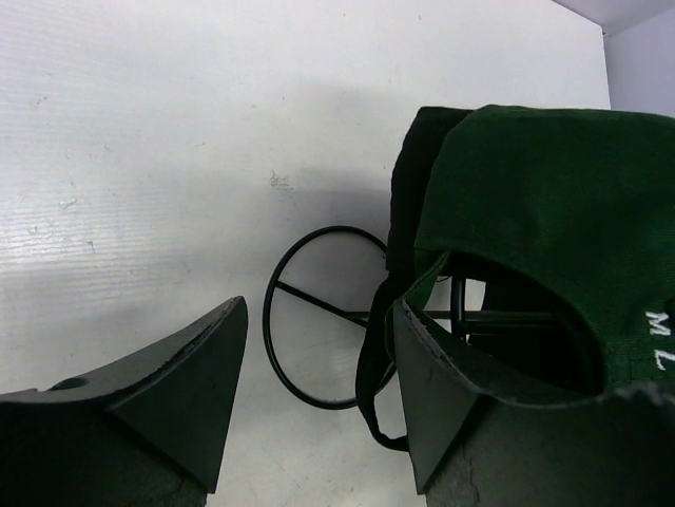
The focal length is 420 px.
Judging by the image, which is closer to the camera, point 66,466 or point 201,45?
point 66,466

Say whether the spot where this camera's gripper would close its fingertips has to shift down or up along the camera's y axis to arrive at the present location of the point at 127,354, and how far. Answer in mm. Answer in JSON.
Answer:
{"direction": "down", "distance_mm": 39}

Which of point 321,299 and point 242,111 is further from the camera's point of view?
point 321,299

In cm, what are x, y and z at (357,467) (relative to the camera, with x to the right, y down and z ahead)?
(1.7, 16.8, 33.1)

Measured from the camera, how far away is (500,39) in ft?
1.595

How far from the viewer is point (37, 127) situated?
223 mm

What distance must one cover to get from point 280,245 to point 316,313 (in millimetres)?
59

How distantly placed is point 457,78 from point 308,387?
1.131 ft

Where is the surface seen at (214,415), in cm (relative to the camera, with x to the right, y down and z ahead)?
(-3.3, 4.2, 11.1)

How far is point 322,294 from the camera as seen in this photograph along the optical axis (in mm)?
322

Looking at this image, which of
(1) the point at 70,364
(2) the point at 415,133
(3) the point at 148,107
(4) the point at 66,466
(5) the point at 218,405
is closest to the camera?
(4) the point at 66,466

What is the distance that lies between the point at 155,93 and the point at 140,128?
25 mm

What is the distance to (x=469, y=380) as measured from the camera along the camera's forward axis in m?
0.076

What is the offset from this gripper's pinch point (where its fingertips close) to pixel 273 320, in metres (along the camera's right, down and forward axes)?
(-0.039, 0.027, 0.147)

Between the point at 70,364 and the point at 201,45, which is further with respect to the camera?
the point at 201,45

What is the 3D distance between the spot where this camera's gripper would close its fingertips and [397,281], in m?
0.034

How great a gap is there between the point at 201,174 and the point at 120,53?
85mm

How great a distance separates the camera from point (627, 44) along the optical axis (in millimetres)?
682

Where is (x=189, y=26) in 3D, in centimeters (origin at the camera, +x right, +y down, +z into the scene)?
(-9.7, -15.4, 27.4)

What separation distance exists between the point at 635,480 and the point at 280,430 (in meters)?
0.287

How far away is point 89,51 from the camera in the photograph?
239 millimetres

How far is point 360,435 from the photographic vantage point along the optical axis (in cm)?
33.5

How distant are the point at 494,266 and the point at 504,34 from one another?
45.5 cm

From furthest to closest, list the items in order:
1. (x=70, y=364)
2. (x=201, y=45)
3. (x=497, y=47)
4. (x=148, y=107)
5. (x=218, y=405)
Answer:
(x=497, y=47) → (x=201, y=45) → (x=148, y=107) → (x=70, y=364) → (x=218, y=405)

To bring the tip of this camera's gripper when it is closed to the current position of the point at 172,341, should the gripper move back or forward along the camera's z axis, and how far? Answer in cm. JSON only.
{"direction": "back", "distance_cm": 4.9}

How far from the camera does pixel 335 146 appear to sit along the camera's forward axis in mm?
338

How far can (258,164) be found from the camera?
297 mm
